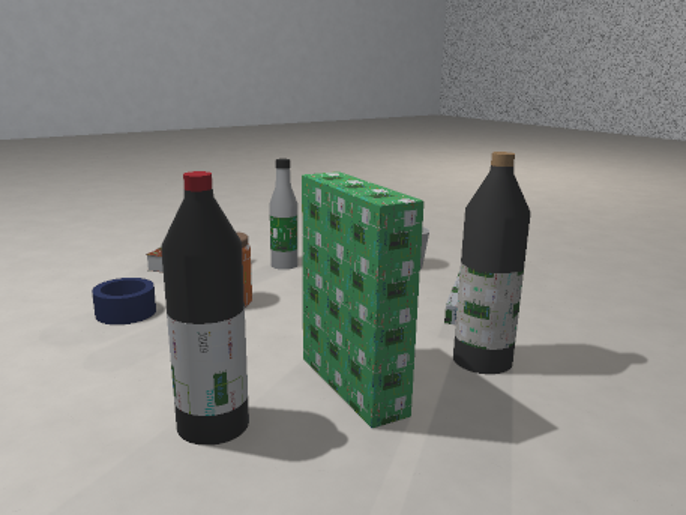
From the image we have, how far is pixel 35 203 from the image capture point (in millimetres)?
1827

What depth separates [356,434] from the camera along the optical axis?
71.9 cm

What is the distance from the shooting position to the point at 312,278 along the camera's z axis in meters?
0.824

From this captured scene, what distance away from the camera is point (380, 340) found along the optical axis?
2.284ft

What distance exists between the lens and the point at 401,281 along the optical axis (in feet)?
2.252

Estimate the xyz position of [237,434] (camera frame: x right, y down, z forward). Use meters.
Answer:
(-0.125, 0.212, 0.708)

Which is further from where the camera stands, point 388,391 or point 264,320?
point 264,320

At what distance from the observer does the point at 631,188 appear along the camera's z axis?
7.138 feet

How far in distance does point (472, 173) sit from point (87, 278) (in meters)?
1.646

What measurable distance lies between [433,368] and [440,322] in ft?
0.558

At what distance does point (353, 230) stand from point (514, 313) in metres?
0.292

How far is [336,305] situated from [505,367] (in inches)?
11.01

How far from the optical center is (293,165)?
8.335 feet

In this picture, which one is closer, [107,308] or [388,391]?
[388,391]

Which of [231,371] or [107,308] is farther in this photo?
[107,308]

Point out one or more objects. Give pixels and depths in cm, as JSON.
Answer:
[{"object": "bottle", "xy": [206, 317], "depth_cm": 64.3}, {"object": "box", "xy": [361, 292], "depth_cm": 70.7}]

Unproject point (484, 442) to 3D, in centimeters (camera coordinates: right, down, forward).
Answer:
(16.8, 21.9, 71.0)

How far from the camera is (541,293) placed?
46.17 inches
